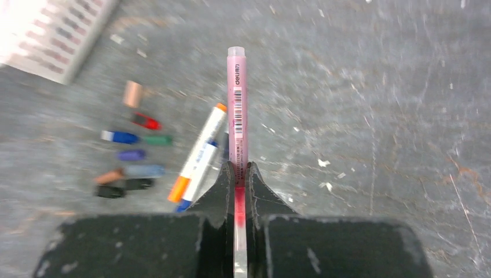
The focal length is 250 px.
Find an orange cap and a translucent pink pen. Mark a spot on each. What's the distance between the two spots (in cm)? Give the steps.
Orange cap: at (181, 183), depth ≈ 28.0 cm
Translucent pink pen: at (235, 59), depth ≈ 14.0 cm
Offset across the image ≈ 11.5 cm
Depth offset = 28.0 - 14.0 = 14.0 cm
Straight-line distance = sqrt(offset across the image^2 + depth offset^2) = sqrt(11.5^2 + 14.0^2) = 18.1 cm
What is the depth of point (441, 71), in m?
0.264
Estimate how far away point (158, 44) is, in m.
0.329
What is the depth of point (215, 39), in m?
0.316
